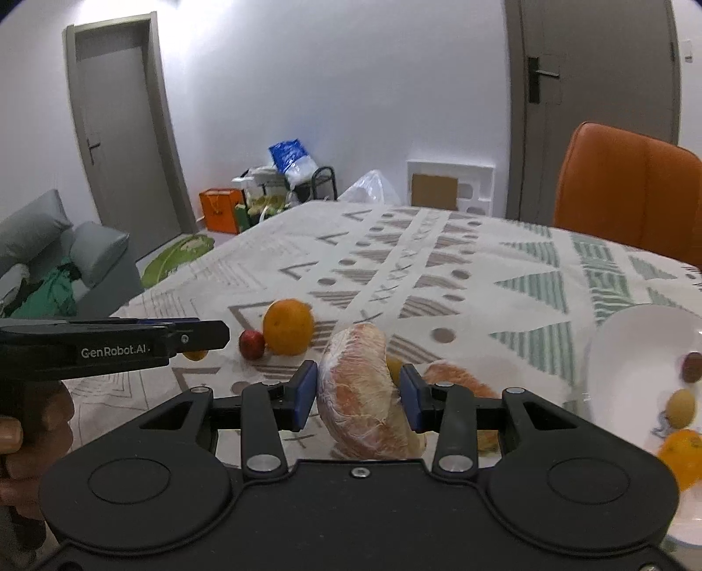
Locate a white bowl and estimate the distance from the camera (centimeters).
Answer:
[623, 347], 18.2 centimeters

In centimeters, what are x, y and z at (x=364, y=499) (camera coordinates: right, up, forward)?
(0.1, -3.6, 4.8)

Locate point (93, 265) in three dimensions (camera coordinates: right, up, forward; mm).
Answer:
(-1236, 112, 1138)

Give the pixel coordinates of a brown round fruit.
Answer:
[693, 367]

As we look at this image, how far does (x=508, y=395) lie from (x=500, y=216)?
166.2 cm

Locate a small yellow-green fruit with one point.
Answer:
(394,368)

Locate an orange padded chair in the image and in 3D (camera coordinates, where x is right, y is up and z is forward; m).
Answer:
(632,193), at (0.568, 0.201, 0.484)

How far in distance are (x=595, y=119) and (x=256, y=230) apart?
1524 millimetres

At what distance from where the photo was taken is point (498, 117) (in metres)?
1.305

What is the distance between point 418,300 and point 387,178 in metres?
1.600

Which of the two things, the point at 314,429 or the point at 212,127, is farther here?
the point at 212,127

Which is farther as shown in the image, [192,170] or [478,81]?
[192,170]

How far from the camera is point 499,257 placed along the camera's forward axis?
0.341 m

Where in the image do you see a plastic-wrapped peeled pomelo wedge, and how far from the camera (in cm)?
(362, 398), 11.2 cm

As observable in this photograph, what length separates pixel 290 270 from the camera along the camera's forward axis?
0.361m

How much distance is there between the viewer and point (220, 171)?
2308 mm

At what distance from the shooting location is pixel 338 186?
6.304 feet

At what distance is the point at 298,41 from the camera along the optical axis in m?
1.494

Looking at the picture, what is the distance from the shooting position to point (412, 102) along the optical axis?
1.458 meters

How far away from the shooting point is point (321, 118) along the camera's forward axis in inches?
68.09

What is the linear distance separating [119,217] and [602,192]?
2.797 metres

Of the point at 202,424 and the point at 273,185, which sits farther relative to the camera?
the point at 273,185
